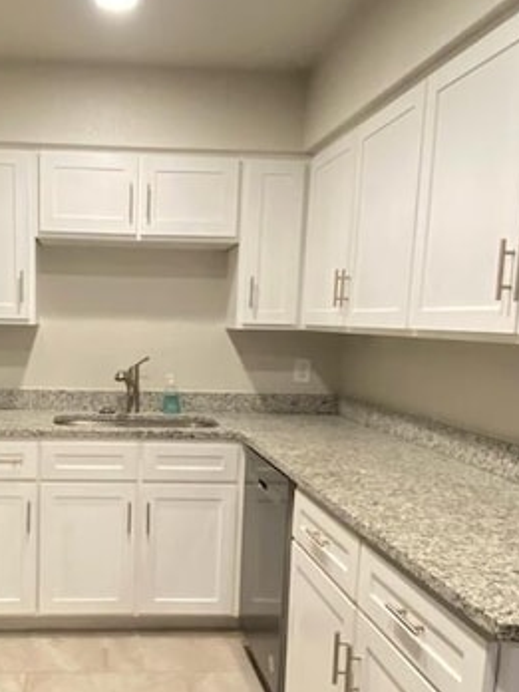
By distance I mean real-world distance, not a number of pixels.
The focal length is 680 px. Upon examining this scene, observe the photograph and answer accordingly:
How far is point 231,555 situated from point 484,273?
1648 millimetres

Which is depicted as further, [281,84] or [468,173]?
[281,84]

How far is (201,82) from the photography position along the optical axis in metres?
3.29

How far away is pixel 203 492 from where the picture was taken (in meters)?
2.93

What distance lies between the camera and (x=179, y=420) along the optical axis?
3337 mm

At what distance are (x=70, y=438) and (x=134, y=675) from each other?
3.29 ft

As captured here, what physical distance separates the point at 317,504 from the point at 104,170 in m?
1.91

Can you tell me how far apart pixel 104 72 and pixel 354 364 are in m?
1.85

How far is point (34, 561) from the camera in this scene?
276 cm

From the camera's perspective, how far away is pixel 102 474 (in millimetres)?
2831

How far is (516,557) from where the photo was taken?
1.47 m

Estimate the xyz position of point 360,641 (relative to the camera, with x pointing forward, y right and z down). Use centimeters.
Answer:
(168, 24, 74)

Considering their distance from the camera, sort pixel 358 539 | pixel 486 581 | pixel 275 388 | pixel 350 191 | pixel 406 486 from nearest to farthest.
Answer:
pixel 486 581
pixel 358 539
pixel 406 486
pixel 350 191
pixel 275 388

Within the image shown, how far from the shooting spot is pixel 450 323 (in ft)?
6.99

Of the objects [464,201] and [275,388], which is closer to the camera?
[464,201]

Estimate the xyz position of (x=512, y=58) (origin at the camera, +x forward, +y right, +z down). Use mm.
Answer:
(1922, 591, -691)

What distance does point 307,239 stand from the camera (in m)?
3.36

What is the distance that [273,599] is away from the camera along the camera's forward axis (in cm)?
239

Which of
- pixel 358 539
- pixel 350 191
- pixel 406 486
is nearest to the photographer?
pixel 358 539

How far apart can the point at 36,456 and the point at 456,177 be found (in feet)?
6.17

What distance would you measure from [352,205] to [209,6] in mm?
923

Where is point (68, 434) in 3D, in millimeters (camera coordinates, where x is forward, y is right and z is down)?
(2789, -833, 391)

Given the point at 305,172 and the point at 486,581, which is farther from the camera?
the point at 305,172
